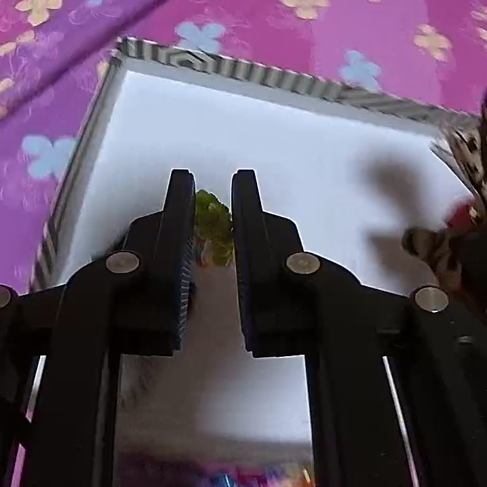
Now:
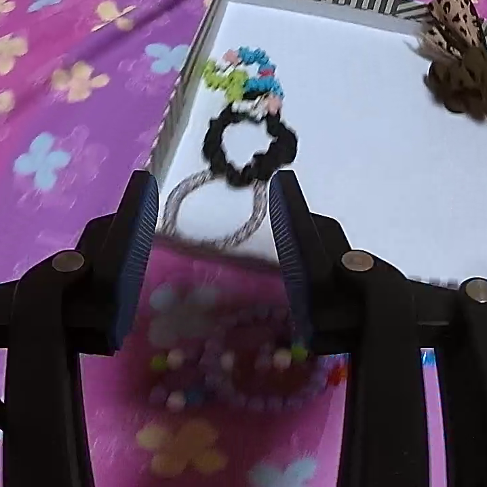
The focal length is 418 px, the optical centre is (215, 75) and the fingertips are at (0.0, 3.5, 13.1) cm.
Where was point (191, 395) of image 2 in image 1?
out of view
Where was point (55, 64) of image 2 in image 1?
out of view
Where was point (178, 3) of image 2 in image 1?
[65, 72]
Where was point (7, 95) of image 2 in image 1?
out of view
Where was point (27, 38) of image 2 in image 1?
out of view
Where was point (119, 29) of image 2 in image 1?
out of view
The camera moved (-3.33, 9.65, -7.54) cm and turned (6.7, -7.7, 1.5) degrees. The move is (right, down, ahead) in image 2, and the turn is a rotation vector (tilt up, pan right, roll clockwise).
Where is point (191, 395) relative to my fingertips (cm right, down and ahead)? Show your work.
Same point in image 1: out of view, so can't triangulate
Depth by eye ~ 16.7 cm
Right of the camera ~ -1.2 cm
Down from the camera ~ 16.3 cm
Offset = (right, down, depth) - fingertips = (-1.2, 16.3, 16.7) - (0.0, 3.5, 13.1) = (-1.2, 12.8, 3.6) cm
Would the fingertips close on that exact spot? no
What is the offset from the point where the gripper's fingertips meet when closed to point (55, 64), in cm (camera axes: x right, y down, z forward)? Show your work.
Same point in image 1: out of view, so can't triangulate
Depth by eye ~ 30.4 cm
Right of the camera ~ -12.3 cm
Down from the camera ~ -0.8 cm
Offset = (right, down, depth) - fingertips = (-12.3, -0.8, 30.4) - (0.0, 3.5, 13.1) = (-12.3, -4.3, 17.3) cm
Would the fingertips close on that exact spot? no
